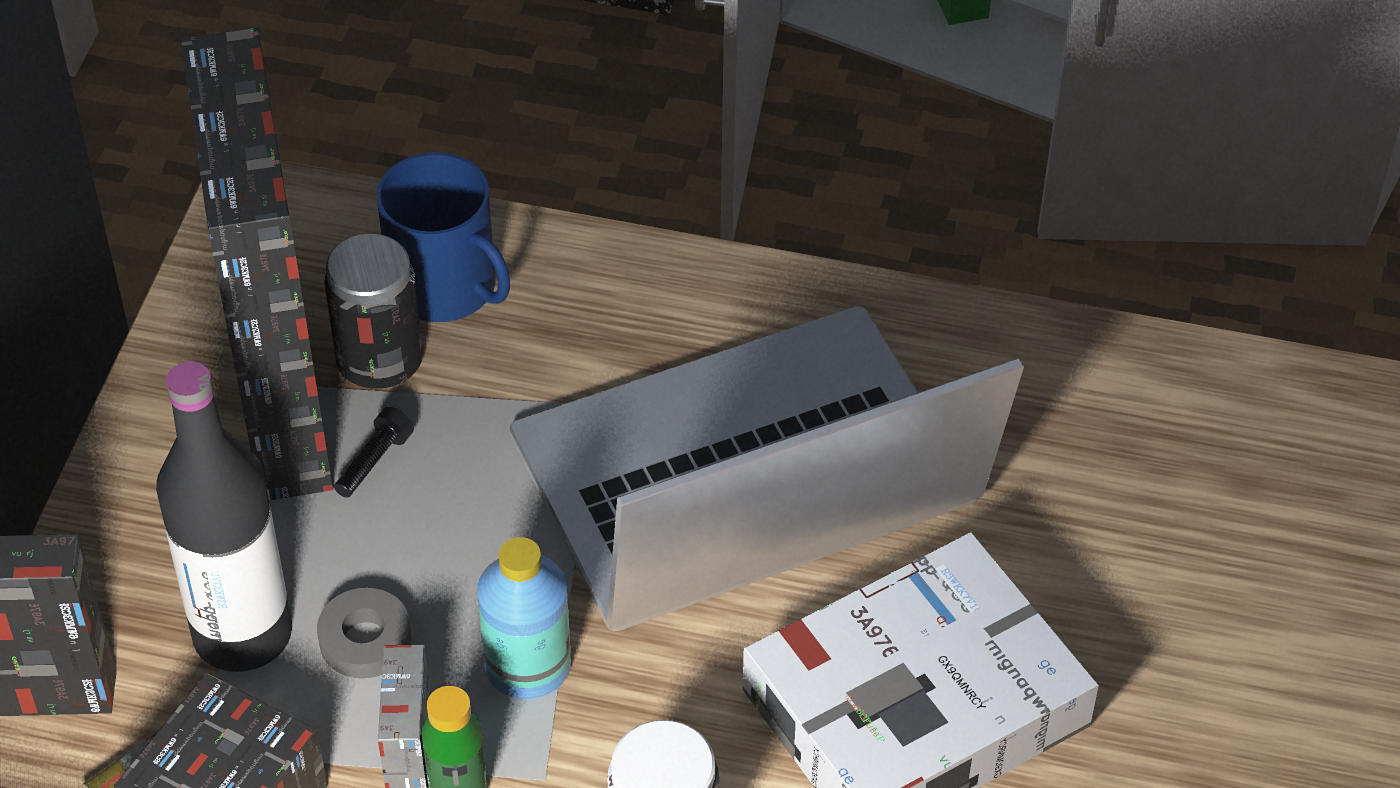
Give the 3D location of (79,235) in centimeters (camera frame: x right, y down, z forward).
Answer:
(-56.1, -14.3, 253.7)

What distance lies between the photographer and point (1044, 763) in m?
2.064

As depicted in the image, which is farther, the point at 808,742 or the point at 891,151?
the point at 891,151

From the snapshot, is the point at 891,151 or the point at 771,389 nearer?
the point at 771,389

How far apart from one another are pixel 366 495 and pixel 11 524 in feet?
1.499

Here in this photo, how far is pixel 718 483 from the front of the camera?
1992 millimetres

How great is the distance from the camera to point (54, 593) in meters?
1.965

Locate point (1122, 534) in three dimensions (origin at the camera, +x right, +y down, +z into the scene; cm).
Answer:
(33.0, 11.0, 219.6)

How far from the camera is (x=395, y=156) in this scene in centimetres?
332.4

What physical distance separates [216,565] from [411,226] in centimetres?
45.1

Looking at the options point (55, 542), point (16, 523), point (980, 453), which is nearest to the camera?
point (55, 542)

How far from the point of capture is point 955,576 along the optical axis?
2.100 m

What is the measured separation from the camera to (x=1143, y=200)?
318.8cm

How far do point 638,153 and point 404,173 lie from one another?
104.4 cm

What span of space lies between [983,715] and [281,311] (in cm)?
58.7

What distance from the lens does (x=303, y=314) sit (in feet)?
6.729

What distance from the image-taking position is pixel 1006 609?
208.1 cm
